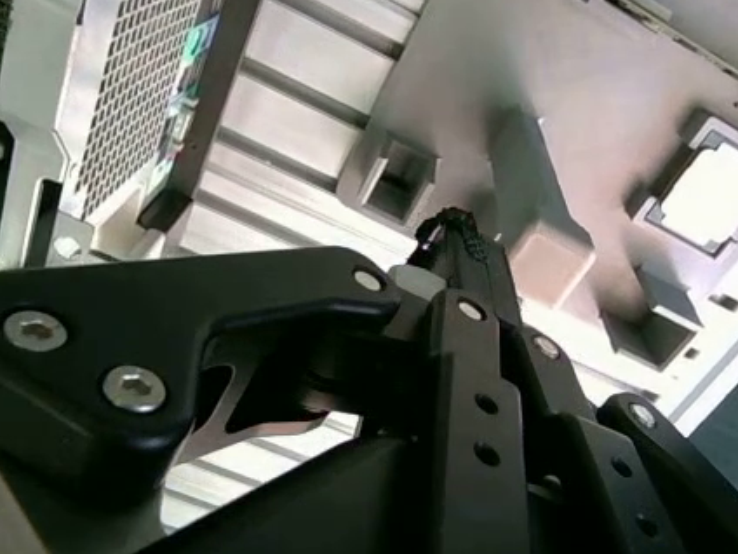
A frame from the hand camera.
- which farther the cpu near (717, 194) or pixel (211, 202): pixel (211, 202)
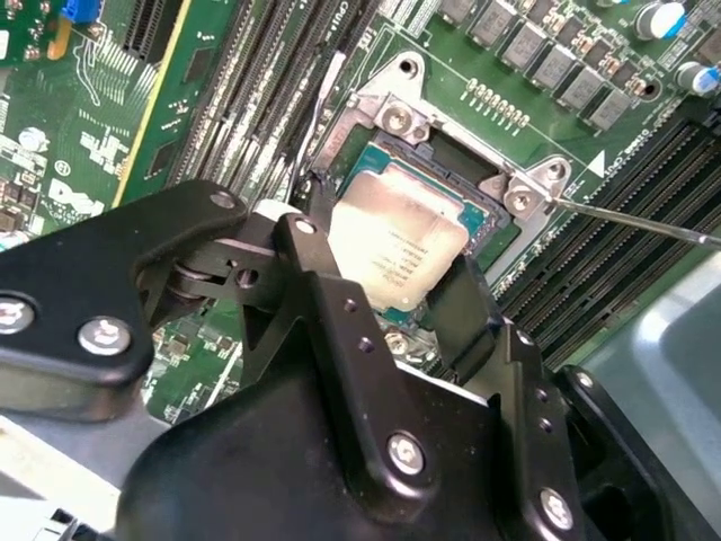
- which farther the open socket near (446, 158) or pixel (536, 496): the open socket near (446, 158)
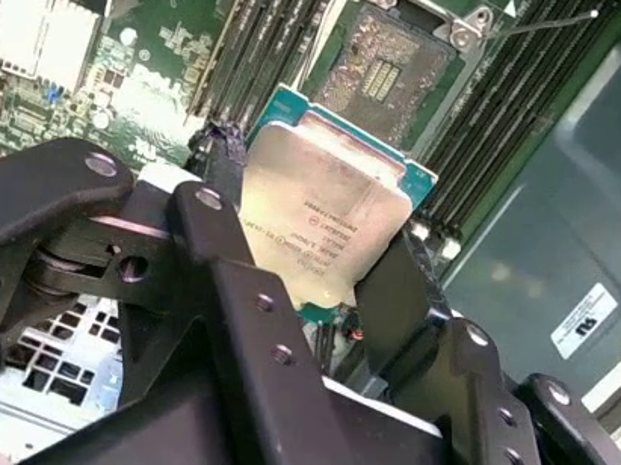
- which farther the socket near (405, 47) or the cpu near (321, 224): the socket
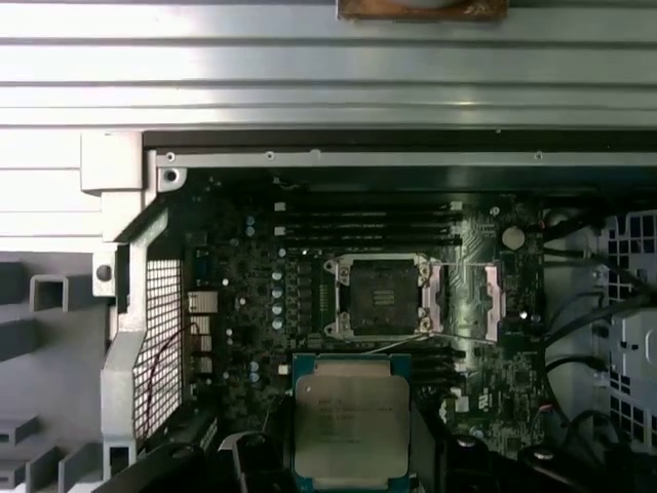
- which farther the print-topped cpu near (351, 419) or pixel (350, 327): pixel (350, 327)
